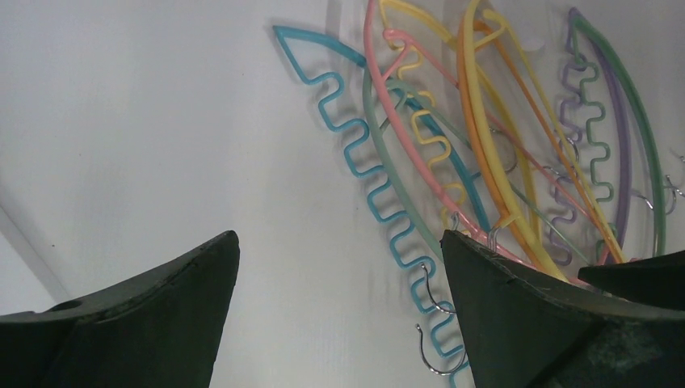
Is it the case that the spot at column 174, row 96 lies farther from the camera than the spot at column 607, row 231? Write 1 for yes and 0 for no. 0
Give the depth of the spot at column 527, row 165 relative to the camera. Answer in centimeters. 38.0 centimetres
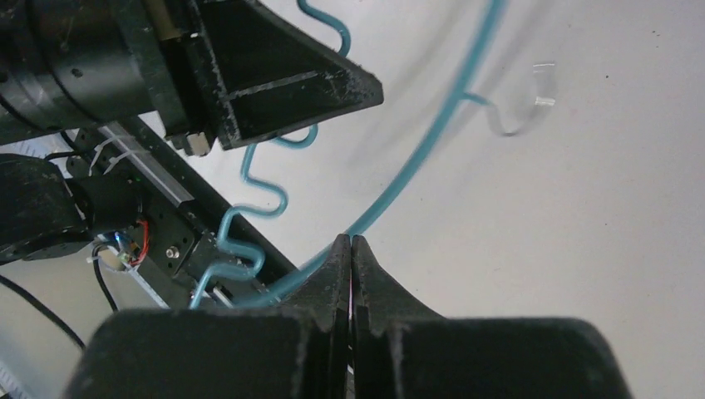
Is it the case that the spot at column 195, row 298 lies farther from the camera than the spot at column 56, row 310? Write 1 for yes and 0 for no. 0
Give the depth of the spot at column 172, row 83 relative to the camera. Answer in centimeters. 13.8 centimetres
